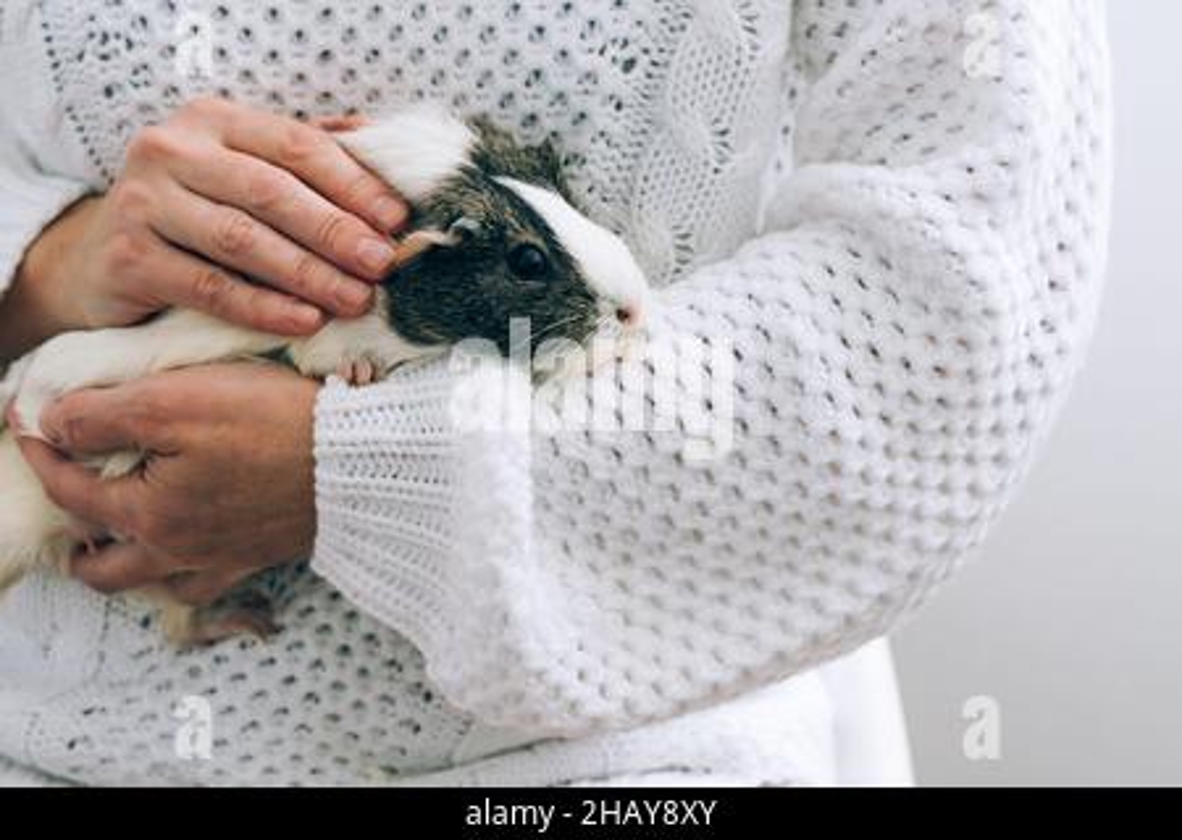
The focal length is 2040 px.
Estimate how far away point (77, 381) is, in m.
0.80
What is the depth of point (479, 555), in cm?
68.5
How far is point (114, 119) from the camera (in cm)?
79.2
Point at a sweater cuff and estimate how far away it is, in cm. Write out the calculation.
Position in the image: (424, 502)
Opposite edges: (424, 366), (437, 681)
Apparent size = √((437 - 424)² + (681 - 366)²) = 315 px
Real size ≈ 11.0 cm
Distance from the camera = focal length · real size / apparent size = 2040 · 11.0 / 315 = 71.2 cm
